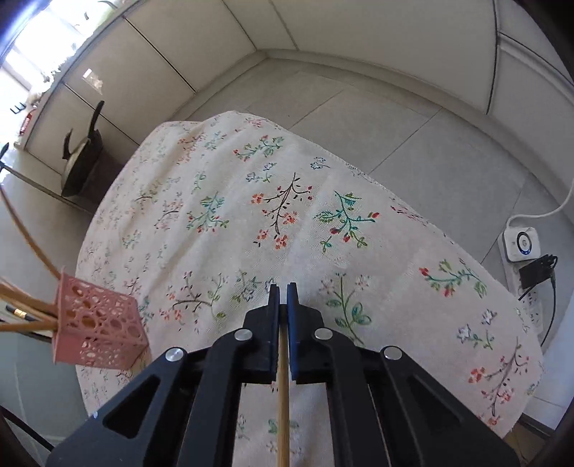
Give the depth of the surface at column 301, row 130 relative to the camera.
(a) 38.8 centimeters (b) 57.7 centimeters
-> (b) 57.7 centimeters
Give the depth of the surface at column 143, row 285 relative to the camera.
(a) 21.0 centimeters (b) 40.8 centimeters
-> (a) 21.0 centimeters
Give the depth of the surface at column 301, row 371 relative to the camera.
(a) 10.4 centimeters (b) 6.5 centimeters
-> (b) 6.5 centimeters
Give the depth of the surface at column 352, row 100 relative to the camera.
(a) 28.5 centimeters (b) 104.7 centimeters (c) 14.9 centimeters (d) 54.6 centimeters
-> (d) 54.6 centimeters
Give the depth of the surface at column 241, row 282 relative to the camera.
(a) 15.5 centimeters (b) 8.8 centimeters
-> (a) 15.5 centimeters
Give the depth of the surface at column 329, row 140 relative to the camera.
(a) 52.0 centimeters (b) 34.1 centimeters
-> (a) 52.0 centimeters
